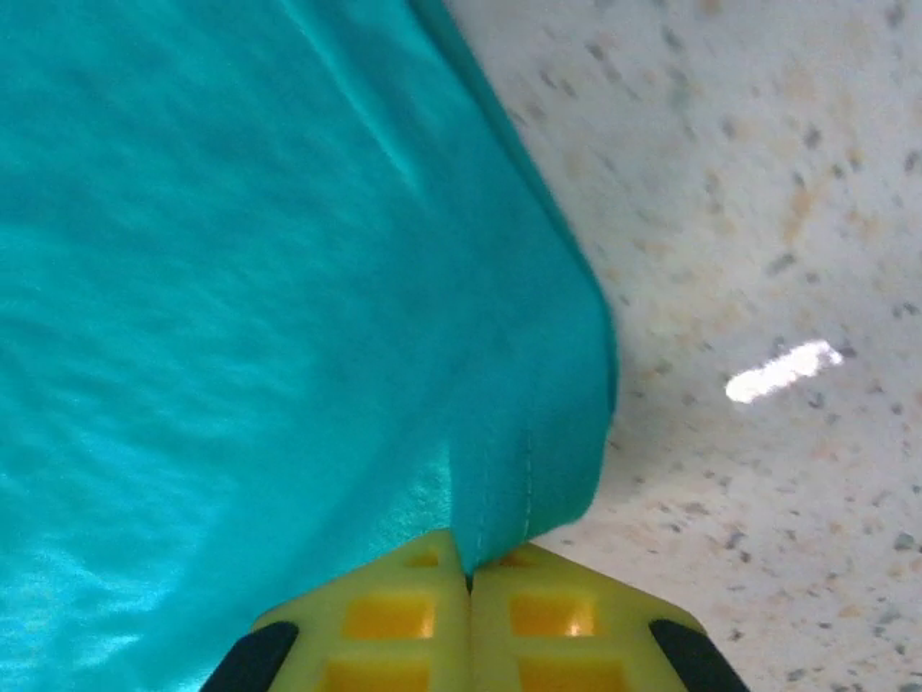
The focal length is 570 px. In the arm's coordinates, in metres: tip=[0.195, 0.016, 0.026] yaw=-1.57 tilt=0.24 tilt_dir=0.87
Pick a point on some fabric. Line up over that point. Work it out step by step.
Fabric: pixel (306, 330)
Spot straight below the gripper: (482, 524)
Offset right in the image: about -0.034 m
Offset up in the image: about 0.033 m
Image right, in the arm's axes = (cos(yaw), sin(yaw)) = (cos(-1.57), sin(-1.57)) = (0.001, -1.000)
Image up, in the arm's axes = (-sin(yaw), cos(yaw)) = (1.000, 0.001)
Move = offset right * image right + offset up * image up = -0.034 * (0.001, -1.000) + 0.033 * (1.000, 0.001) = (0.033, 0.034) m
Target = tip + move = (0.195, 0.016) + (0.033, 0.034) = (0.228, 0.050) m
Length of the move = sqrt(0.033^2 + 0.034^2) = 0.047 m
Lined up to begin with (within 0.02 m)? 0.047 >= 0.02, so no
